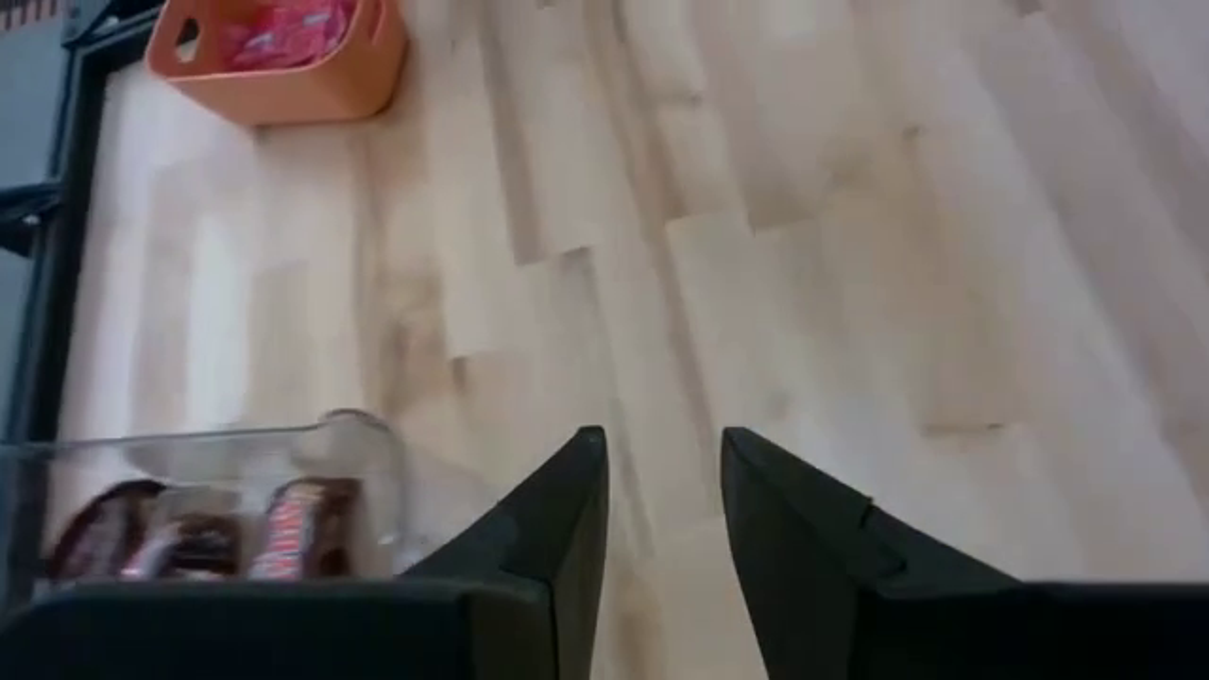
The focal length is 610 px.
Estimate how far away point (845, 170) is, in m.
0.32
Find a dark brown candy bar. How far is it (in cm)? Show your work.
Position in the image: (308, 520)
Edge pixels: (267, 524), (349, 534)
Size in pixels = √((349 − 267)² + (534 − 524)²) = 83 px
Physical size ≈ 3.8 cm
Distance from the camera = focal length × physical size ÷ size in pixels = 610 × 3.8 ÷ 83 = 27.9 cm
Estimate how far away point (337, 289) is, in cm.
37.1
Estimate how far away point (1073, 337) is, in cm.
26.8
